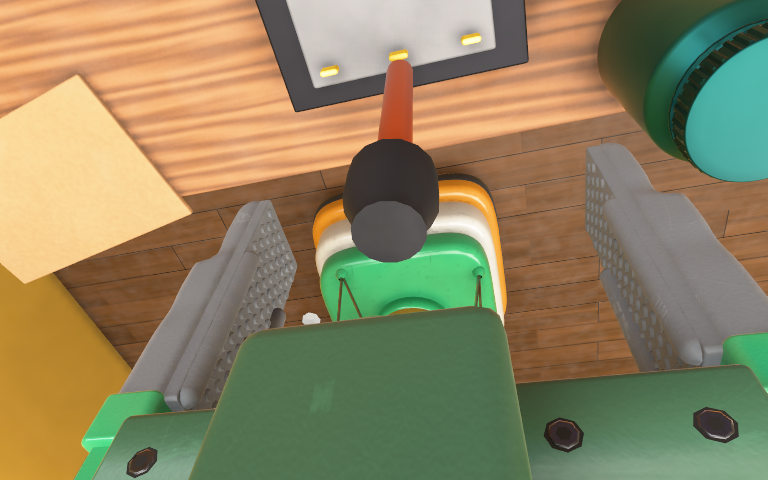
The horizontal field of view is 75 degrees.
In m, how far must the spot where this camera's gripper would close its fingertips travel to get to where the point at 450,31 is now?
0.192

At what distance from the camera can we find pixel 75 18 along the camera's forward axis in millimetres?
362

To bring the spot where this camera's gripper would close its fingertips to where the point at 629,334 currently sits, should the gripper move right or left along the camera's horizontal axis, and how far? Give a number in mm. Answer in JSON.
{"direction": "right", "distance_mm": 43}

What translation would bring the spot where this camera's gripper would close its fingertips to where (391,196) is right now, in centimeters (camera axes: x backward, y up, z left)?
(-0.6, 0.5, 1.1)

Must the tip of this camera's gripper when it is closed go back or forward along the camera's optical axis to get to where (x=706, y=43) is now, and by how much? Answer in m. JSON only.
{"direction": "forward", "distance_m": 0.094}

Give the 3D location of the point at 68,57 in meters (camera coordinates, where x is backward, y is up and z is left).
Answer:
(-0.379, 0.139, 0.240)

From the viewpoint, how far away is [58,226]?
46.9 centimetres

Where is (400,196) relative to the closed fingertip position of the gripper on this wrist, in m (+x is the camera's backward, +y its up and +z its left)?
(-0.007, 0.006, 0.008)

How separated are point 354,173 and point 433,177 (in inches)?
1.13

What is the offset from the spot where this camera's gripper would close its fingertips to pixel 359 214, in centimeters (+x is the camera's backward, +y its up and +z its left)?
(-0.8, 0.0, 2.2)

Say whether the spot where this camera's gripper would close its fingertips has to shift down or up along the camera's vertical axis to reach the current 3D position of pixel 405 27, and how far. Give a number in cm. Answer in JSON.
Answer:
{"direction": "up", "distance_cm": 12.1}

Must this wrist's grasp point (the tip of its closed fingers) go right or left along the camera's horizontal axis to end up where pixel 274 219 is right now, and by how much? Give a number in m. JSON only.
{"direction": "left", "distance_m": 0.048}

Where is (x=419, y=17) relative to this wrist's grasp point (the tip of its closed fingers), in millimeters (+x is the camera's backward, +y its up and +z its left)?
(-144, 126, -8)

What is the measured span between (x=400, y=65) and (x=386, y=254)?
0.156m

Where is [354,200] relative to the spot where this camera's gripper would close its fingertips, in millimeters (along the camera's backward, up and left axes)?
(-16, 5, 24)

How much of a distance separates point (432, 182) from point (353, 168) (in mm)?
30

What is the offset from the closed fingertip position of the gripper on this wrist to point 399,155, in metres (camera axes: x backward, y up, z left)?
(-0.019, 0.021, 0.008)

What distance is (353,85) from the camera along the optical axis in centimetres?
33.3

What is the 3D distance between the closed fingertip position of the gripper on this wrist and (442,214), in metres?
0.938

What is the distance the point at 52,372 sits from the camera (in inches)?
57.82
